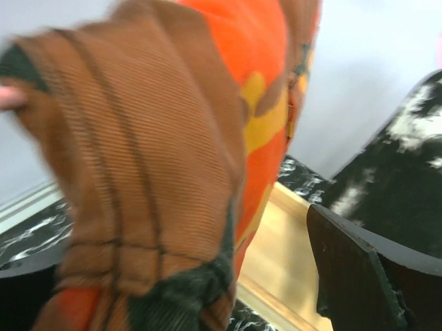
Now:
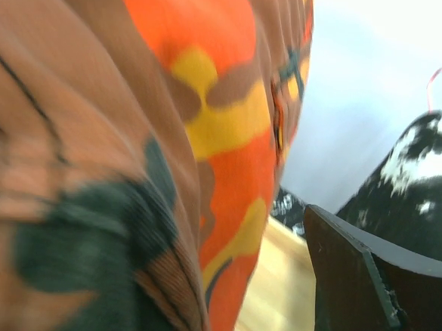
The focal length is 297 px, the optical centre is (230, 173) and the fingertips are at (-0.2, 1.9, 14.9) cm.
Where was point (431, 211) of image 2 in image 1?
out of view
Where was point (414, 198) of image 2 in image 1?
[428, 154]
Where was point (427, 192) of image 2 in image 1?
out of view
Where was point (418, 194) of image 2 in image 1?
[433, 150]
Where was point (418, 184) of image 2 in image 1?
[432, 140]
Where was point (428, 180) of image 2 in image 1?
out of view
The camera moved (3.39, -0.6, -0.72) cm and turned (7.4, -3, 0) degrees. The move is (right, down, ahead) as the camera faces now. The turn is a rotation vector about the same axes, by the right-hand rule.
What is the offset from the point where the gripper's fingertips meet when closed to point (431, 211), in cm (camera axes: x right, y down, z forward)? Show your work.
Match in image 1: out of view, so can't triangulate
Depth by eye: about 28.2 cm
Right of the camera: about 19.3 cm
Down from the camera: about 3.7 cm
From the fingertips = (right, down, depth) - fingertips = (19.3, 3.7, 28.2) - (-0.2, 1.9, 14.9) = (19.5, 1.8, 13.3) cm
Between the fingers? no
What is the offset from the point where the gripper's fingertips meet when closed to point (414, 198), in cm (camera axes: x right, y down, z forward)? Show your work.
Match in image 1: (428, 154)
Lens distortion: small
Without the rotation = (428, 154) rotated by (-7.4, 3, 0) degrees = (451, 192)
Parallax in x = 451 - 414 = 37 px
Pixels from centre = 451 - 230 = 221 px
Depth = (focal length * move right - pixels from centre * move ahead) / parallax = (297 * 3.39 - 221 * (-0.72)) / 37 = (1006.83 - (-159.12)) / 37 = 1165.95 / 37 = 31.5 cm
Right of the camera: about 19.7 cm
Down from the camera: about 2.6 cm
From the fingertips = (right, down, depth) - fingertips = (19.7, 2.6, 31.5) - (-0.2, 1.9, 14.9) = (19.9, 0.7, 16.6) cm
Between the fingers? no
